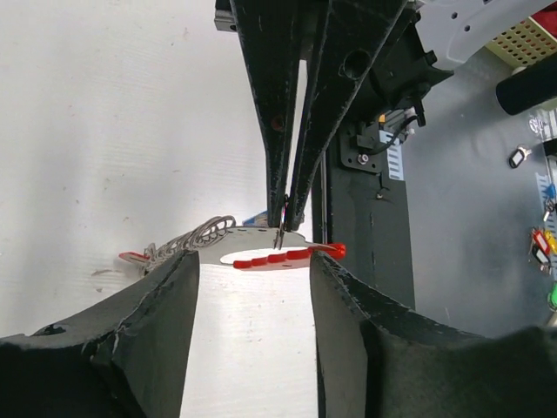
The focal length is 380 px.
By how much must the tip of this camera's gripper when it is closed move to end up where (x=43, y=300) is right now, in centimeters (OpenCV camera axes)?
(-19.4, 5.9, 16.6)

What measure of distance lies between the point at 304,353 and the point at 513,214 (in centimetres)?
46.3

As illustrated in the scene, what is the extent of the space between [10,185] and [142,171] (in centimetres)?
11.7

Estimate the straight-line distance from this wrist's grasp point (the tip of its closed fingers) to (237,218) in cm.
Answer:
27.1

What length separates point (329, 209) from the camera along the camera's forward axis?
0.484 meters

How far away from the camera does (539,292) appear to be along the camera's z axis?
2.094 ft

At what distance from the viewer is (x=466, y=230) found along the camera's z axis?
591mm

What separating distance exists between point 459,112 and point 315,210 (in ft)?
1.171

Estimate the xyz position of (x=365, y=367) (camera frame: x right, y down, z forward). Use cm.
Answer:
(1.7, 3.1, 7.4)

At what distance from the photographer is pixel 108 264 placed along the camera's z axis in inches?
13.61

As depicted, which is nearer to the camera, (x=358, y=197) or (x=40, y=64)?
(x=40, y=64)

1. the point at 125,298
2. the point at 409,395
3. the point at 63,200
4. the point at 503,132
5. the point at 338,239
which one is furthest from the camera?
the point at 503,132

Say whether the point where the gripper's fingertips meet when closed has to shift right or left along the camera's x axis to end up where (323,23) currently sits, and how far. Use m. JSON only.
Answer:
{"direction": "right", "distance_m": 0.023}

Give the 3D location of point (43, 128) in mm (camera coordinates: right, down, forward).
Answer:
(-225, -77, 347)

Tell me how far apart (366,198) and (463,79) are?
1.132 feet

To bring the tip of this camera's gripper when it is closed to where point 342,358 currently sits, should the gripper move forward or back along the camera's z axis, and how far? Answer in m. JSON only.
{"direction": "back", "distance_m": 0.054}

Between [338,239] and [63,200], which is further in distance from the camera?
[338,239]

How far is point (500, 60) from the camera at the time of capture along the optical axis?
0.754 m

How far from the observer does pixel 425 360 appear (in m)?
0.049

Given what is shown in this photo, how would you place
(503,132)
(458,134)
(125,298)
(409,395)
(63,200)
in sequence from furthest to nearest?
(503,132), (458,134), (63,200), (125,298), (409,395)

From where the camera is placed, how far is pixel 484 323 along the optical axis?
0.562m

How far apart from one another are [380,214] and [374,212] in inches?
0.40

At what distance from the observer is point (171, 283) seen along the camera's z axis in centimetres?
10.3

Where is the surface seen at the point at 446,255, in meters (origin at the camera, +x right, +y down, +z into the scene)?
(0.243, 0.067, 0.558)

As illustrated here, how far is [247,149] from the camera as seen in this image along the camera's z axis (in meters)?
0.445

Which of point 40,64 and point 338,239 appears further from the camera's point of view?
point 338,239

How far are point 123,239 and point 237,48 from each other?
10.88 inches
